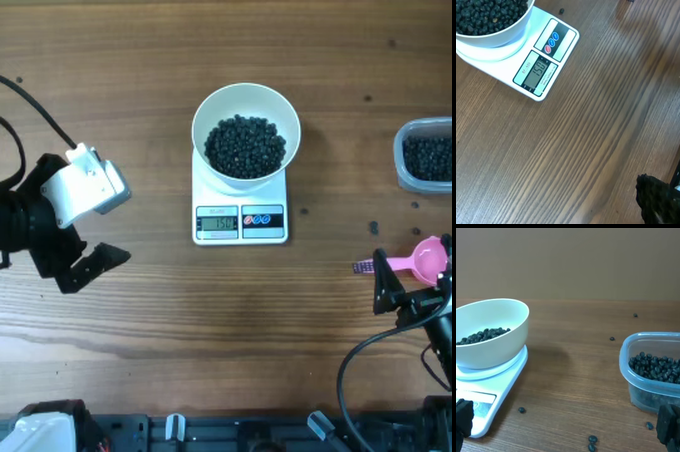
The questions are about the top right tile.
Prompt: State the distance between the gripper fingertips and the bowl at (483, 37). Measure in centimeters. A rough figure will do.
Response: about 23 centimeters

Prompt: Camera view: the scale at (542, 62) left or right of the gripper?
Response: left

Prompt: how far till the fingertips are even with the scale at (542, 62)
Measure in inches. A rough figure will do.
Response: about 11 inches

